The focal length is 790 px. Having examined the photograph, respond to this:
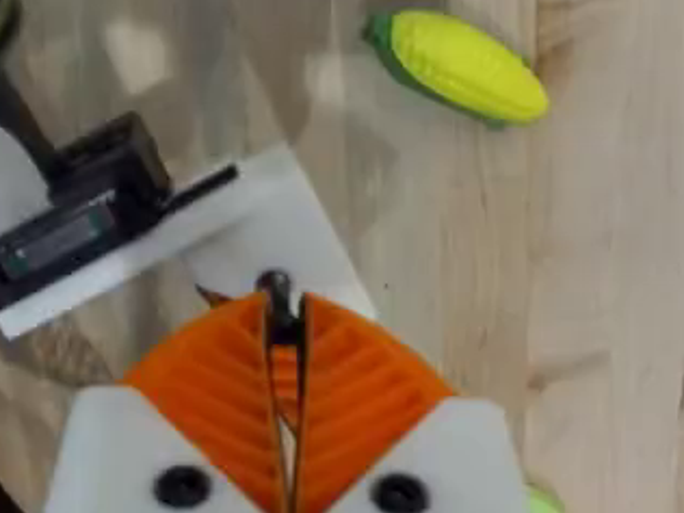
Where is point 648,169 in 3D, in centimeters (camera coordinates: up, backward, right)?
(4.3, -41.4, 15.2)

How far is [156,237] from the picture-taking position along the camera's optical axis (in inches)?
7.53

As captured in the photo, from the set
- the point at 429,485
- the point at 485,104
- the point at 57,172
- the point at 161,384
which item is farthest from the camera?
the point at 485,104

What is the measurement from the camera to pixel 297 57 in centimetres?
36.9

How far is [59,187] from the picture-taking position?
0.186 metres

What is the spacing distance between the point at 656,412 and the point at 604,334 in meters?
0.062

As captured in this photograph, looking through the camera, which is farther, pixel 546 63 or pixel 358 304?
pixel 546 63

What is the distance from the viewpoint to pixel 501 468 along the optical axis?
0.425ft

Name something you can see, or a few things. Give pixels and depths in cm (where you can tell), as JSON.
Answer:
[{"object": "small dark screw", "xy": [273, 299]}, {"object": "vegetable", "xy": [457, 66], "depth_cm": 35.1}, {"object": "white holder", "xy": [150, 243], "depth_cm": 19.1}]

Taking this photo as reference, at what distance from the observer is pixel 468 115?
0.389m

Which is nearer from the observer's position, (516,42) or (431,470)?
(431,470)

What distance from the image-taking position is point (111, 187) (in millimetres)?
186

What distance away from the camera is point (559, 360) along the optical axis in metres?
0.441

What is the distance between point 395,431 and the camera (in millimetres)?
139

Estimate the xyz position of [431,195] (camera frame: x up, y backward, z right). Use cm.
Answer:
(3.0, -40.0, 4.4)

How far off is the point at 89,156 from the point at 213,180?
0.033 metres

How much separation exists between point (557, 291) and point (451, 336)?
0.197 feet

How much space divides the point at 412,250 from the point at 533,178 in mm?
69
